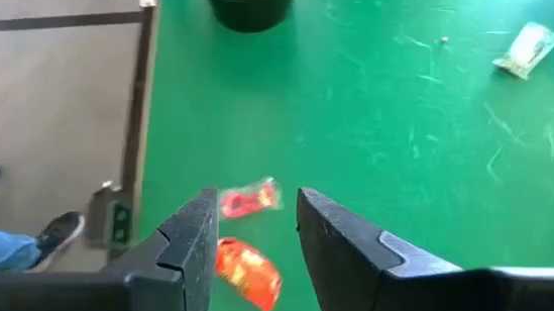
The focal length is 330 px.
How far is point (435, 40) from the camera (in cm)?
39.6
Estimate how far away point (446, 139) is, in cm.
35.1
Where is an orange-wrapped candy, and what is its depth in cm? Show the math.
Position in the image: (243, 267)
Endpoints: (235, 286), (262, 255)
Span in pixels = √((262 - 235)² + (286 - 255)²) = 41 px
Actual span ≈ 3.9 cm
Depth = focal length · actual span / span in pixels = 330 · 3.9 / 41 = 31.4 cm
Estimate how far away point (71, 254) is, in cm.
118.3
